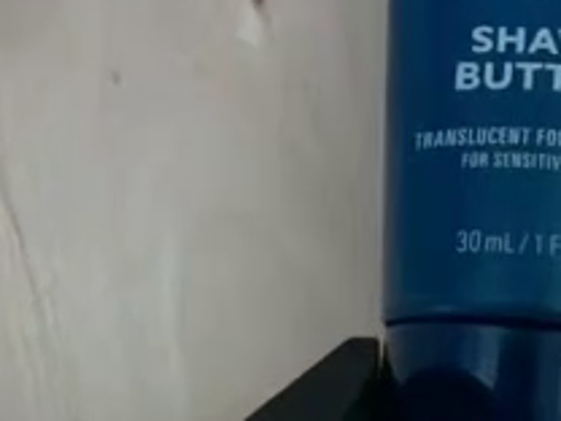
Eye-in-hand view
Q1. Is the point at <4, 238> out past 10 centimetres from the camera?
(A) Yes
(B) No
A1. (A)

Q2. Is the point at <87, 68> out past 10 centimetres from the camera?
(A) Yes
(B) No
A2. (A)

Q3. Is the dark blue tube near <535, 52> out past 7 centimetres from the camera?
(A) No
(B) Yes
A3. (B)

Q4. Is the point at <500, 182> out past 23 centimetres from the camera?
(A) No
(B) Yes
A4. (A)

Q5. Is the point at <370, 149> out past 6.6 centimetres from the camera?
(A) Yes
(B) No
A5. (A)

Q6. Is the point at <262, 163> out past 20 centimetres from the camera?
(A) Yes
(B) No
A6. (B)

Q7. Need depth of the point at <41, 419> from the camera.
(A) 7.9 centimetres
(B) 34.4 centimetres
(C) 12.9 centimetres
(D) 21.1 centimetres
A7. (C)

